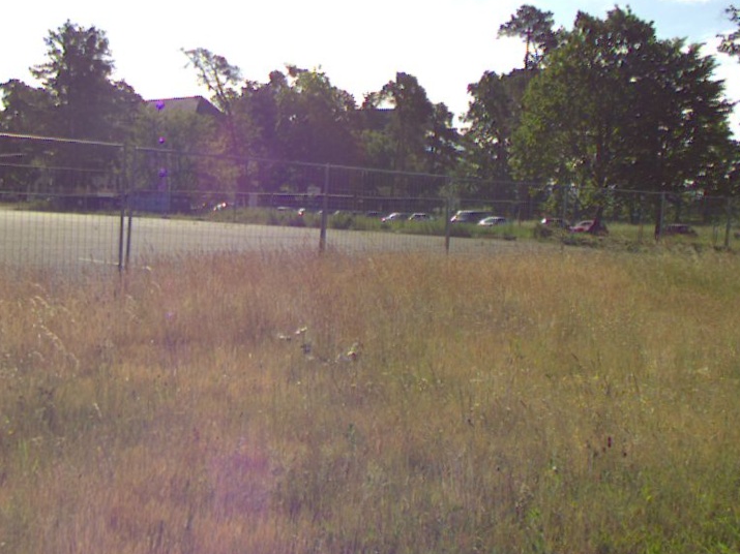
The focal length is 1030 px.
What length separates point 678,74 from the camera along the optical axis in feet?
168

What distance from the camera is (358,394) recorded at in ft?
22.0

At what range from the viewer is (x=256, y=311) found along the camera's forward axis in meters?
9.43

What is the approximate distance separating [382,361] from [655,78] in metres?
47.0

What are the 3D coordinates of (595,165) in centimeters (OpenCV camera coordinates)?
(1055, -524, 5291)

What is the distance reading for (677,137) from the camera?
51.7 metres

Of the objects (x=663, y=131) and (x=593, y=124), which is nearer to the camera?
(x=663, y=131)

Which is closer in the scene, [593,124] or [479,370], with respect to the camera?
[479,370]

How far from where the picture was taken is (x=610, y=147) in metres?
53.1

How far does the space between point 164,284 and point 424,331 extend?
7.59 ft

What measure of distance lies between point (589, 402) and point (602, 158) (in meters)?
47.3

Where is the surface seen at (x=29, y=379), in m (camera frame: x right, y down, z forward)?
(-1.95, 0.58, 5.66)

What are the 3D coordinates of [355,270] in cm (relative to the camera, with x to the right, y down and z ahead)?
(-19, -7, 1080)

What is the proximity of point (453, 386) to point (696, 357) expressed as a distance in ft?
8.43

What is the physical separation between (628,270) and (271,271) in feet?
13.5

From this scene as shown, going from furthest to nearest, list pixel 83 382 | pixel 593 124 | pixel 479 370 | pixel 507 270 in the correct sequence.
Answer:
pixel 593 124 > pixel 507 270 > pixel 479 370 > pixel 83 382

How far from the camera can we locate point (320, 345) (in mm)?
6810

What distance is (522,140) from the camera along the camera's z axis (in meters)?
58.3

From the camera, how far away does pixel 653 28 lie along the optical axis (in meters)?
53.4

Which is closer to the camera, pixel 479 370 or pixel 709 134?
pixel 479 370

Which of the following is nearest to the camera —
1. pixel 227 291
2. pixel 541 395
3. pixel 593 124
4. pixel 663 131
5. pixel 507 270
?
pixel 541 395

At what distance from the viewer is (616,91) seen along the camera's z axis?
179ft

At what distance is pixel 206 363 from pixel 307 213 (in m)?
59.8
